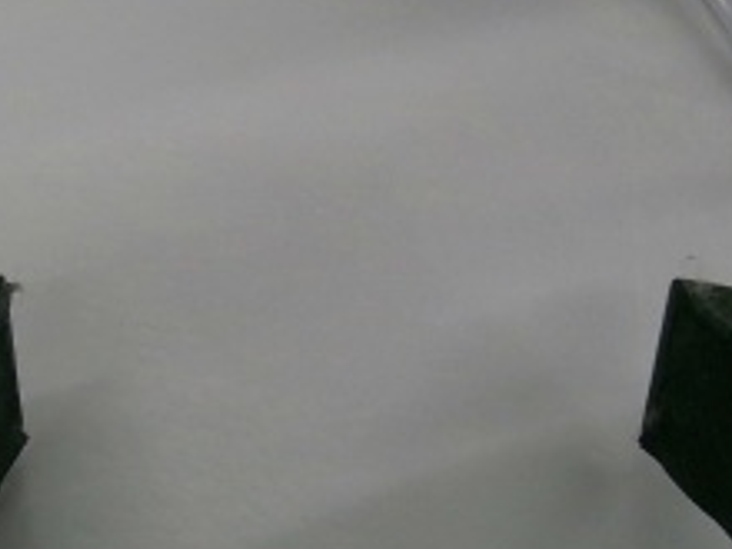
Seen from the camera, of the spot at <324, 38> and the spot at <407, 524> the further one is the spot at <324, 38>.
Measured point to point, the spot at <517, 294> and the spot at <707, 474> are 46 mm apart.
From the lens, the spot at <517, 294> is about 126 mm away.
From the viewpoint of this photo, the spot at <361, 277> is 123 mm away.
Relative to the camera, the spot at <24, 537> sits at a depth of 93 mm.
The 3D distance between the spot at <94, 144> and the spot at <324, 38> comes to 53 mm.
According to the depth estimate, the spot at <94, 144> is 130 mm from the camera.
